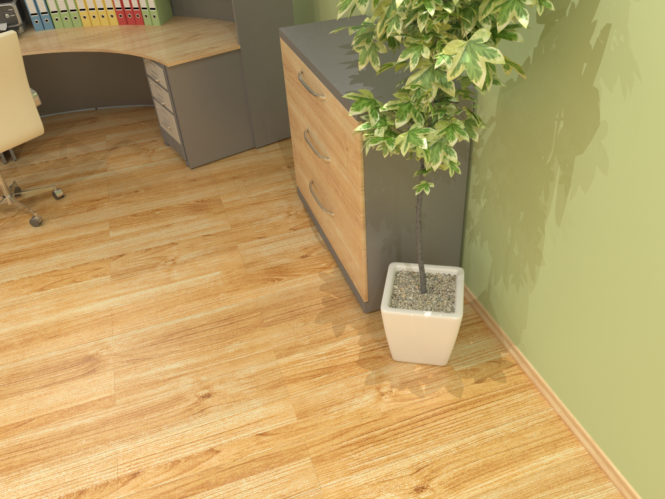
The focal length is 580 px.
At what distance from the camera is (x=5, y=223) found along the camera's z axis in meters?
3.40

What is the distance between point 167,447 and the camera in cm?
210

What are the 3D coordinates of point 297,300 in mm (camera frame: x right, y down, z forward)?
(-163, 239, 2696)

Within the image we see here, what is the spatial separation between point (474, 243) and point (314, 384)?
2.93ft

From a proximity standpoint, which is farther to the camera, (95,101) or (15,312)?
(95,101)

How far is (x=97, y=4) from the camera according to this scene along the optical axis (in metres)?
4.02

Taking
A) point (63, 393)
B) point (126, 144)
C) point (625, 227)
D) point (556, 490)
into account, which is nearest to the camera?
point (625, 227)

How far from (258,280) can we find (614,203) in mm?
1710

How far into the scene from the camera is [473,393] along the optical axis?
221 cm

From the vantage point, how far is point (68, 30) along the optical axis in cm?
407

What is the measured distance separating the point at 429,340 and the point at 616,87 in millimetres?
1114

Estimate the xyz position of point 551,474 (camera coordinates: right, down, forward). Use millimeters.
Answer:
(729, 751, 1921)

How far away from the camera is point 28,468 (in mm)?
2063

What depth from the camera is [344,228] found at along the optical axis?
2.57 meters

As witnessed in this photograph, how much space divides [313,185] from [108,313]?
1.17 metres

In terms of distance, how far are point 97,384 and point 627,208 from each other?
6.72 ft

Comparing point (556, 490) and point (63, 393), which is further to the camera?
point (63, 393)

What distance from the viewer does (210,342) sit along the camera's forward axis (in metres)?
2.51

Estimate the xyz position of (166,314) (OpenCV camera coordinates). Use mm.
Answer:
(-770, 303, 2674)

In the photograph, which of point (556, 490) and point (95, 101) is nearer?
point (556, 490)

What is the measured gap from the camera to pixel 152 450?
2091 millimetres

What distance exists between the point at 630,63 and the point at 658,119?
6.3 inches

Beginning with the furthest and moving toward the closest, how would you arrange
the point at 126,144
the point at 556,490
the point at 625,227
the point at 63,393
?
1. the point at 126,144
2. the point at 63,393
3. the point at 556,490
4. the point at 625,227
